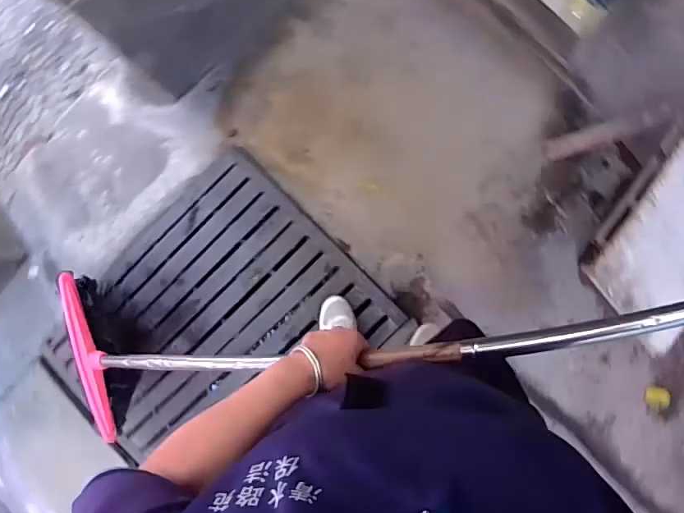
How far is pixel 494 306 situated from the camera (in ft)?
4.606

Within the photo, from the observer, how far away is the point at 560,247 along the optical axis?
54.60 inches

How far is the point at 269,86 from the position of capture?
1.390 m

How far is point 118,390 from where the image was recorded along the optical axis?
1.018 meters

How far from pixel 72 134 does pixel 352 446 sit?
1.475 m

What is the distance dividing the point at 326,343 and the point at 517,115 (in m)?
1.082

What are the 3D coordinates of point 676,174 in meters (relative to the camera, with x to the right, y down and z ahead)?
(0.743, -0.153, 0.931)

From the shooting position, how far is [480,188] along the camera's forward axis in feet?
4.553

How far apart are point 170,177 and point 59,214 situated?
0.392 m

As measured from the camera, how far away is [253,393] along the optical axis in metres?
0.510

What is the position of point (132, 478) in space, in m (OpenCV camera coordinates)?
(-0.172, 0.196, 0.378)

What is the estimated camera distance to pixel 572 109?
1381 mm

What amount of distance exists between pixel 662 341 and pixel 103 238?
1498 mm

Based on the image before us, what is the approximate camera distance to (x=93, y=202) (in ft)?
4.636

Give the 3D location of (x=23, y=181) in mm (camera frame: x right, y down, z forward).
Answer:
(-1044, -222, 1416)

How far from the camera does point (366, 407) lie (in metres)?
0.400

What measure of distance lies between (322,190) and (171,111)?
524 millimetres

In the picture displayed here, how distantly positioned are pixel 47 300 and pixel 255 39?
40.00 inches
